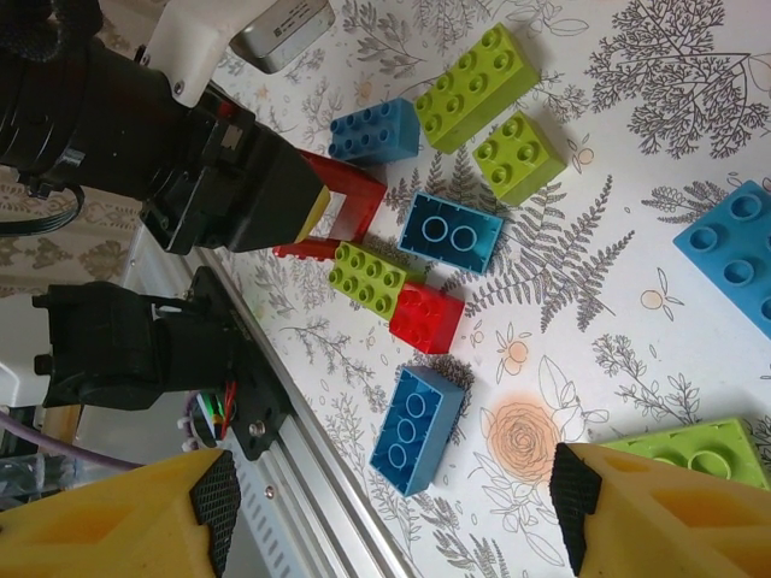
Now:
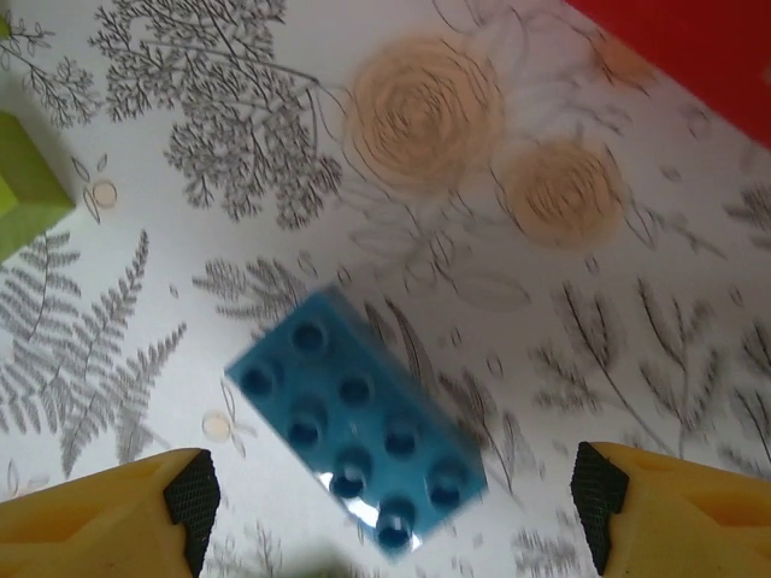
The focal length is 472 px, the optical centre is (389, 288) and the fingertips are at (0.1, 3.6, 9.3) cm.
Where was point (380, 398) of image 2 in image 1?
out of view
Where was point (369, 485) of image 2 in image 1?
out of view
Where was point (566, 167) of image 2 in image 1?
out of view
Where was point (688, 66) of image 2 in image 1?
out of view
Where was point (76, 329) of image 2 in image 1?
[559, 239]
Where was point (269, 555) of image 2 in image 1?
[687, 399]
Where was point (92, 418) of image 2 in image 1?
[563, 294]
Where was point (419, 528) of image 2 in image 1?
out of view
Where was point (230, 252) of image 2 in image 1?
[671, 180]
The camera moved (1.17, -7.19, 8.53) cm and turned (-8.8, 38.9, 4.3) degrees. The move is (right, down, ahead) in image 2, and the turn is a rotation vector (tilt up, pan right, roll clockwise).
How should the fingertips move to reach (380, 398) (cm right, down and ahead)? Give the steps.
Match in image 1: out of view, so can't triangulate
Depth: about 10.9 cm
Right of the camera = (x - centre x) * depth / focal length = (380 - 389) * 10.9 / 472 = -0.2 cm
Down from the camera = (y - centre y) * depth / focal length = (398 - 288) * 10.9 / 472 = 2.5 cm
From the fingertips = (right, down, depth) - fingertips = (-0.2, 2.5, 10.9) - (0.1, 3.6, 9.3) = (-0.3, -1.1, 1.6) cm
Would closing now pinch that exact spot? no
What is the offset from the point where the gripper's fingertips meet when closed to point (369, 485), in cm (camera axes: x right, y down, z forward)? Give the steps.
Match in image 1: out of view, so can't triangulate
Depth: about 11.1 cm
Right of the camera = (x - centre x) * depth / focal length = (369 - 389) * 11.1 / 472 = -0.5 cm
Down from the camera = (y - centre y) * depth / focal length = (485 - 288) * 11.1 / 472 = 4.6 cm
From the fingertips = (right, down, depth) - fingertips = (-0.5, 4.6, 11.1) - (0.1, 3.6, 9.3) = (-0.6, 1.0, 1.8) cm
Would closing now pinch that exact spot? maybe
